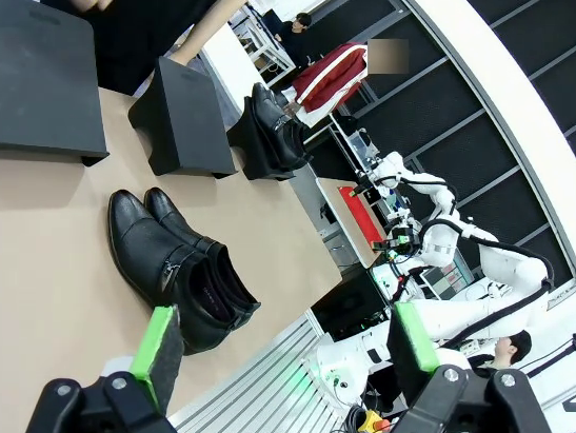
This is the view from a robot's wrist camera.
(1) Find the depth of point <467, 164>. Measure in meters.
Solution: Approximately 4.275 meters.
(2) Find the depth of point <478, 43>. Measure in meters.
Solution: Approximately 3.805 meters.
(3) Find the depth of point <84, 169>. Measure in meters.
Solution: Approximately 0.542 meters.
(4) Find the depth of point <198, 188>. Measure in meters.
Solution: Approximately 0.813 meters.
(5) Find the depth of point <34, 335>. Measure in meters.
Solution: Approximately 0.340 meters.
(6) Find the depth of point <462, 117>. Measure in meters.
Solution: Approximately 4.206 meters.
